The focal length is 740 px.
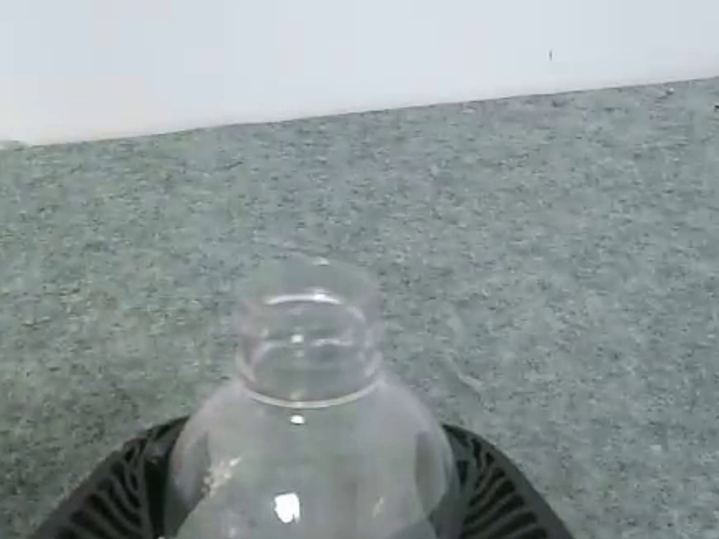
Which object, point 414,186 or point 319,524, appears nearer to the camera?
point 319,524

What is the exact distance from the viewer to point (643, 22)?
0.458 m

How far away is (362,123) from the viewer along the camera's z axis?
1.440 feet

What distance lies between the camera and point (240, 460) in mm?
107

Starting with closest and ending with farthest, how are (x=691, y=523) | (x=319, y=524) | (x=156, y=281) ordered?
1. (x=319, y=524)
2. (x=691, y=523)
3. (x=156, y=281)

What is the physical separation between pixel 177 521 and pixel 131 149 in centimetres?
33.4

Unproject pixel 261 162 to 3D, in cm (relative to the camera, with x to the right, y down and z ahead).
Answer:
(-5.3, -5.8, 40.7)

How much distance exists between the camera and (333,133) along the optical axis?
43.1 centimetres

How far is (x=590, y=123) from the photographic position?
1.469ft

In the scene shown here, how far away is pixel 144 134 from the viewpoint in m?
0.423

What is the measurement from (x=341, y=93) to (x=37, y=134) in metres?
0.171

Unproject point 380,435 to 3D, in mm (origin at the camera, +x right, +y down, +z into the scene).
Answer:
(3, 25, 109)

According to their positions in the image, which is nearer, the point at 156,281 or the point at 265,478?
the point at 265,478

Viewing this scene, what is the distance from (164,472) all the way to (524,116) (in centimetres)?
38.2

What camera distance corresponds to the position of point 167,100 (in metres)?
0.415

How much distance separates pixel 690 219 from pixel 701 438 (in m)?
0.136

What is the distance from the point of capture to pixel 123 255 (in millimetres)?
349

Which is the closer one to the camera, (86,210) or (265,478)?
(265,478)

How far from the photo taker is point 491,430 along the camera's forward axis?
290mm

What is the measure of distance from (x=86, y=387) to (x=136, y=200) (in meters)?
0.117

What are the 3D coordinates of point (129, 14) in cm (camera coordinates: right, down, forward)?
(-11.7, -13.0, 38.2)

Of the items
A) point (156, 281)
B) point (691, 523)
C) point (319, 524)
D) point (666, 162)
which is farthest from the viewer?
point (666, 162)

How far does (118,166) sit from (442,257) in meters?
0.180
